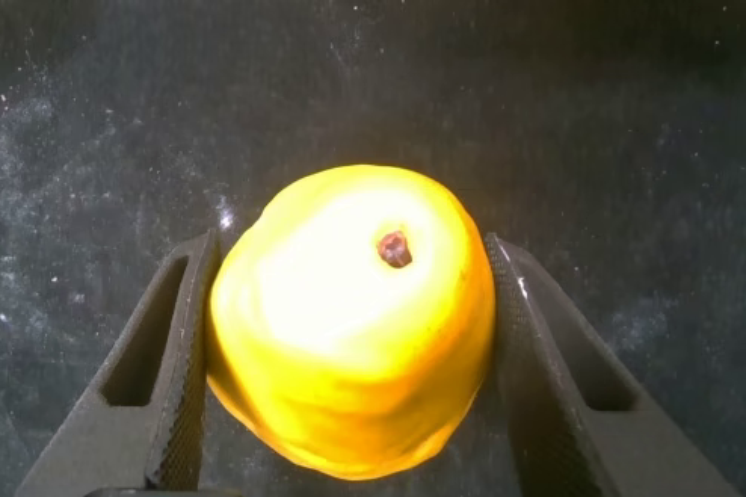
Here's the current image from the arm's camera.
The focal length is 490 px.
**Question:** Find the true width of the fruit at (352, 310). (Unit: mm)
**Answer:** 63 millimetres

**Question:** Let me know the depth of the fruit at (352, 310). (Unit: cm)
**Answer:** 9.4 centimetres

